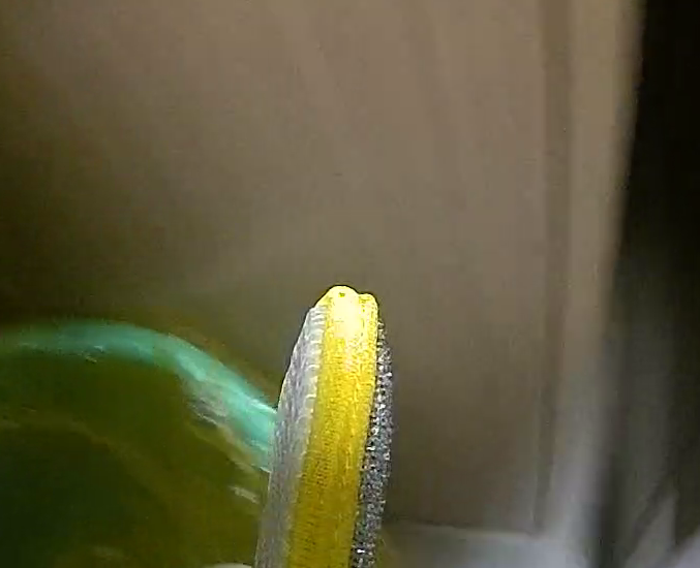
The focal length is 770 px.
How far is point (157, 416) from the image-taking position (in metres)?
0.368

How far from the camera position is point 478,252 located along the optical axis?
0.283 meters

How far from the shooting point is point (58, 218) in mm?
305

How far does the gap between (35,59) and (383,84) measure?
107mm

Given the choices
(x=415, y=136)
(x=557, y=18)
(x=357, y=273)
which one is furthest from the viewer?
(x=357, y=273)

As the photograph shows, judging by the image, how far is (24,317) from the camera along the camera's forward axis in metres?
0.398

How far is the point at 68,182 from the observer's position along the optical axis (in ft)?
0.925

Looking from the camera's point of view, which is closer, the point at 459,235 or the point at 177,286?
the point at 459,235

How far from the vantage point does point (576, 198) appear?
244 millimetres

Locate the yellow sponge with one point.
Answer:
(322, 529)

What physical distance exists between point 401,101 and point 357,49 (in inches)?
0.90

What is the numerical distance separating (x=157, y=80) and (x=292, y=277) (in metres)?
0.118

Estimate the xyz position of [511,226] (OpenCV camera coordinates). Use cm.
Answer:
(5.6, -2.1, 26.6)

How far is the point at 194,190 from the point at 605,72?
0.151 metres

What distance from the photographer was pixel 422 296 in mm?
319

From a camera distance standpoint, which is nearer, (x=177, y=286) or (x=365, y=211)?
(x=365, y=211)

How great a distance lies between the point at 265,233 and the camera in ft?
0.969

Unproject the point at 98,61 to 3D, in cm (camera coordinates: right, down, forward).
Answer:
(-7.4, -7.1, 22.0)
